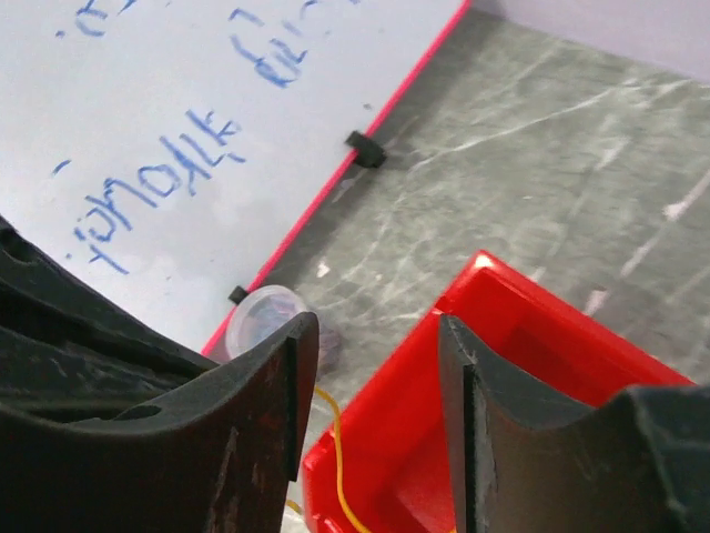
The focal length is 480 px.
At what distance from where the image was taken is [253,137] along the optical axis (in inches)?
14.74

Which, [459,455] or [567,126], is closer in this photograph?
[459,455]

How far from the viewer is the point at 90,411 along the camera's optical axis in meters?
0.11

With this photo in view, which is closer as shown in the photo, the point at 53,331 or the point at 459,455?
the point at 459,455

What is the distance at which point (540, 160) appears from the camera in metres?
0.34

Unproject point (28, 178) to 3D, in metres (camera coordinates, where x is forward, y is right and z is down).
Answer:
(0.350, -0.225, -0.061)

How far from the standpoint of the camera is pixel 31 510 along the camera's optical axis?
1.55 inches

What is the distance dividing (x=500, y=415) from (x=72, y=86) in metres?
0.38

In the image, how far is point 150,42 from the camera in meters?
0.35

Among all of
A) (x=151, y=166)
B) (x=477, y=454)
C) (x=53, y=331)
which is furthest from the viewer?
(x=151, y=166)

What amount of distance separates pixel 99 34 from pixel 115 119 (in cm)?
5.8

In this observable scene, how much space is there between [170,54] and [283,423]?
1.104 feet

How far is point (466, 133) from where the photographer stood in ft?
1.25

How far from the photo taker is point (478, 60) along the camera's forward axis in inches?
16.18

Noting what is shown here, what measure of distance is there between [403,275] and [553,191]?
0.12 metres

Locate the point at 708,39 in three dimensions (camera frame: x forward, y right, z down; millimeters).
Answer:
(279, 220, -142)

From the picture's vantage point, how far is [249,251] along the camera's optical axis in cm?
38.2

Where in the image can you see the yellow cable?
[338, 460]
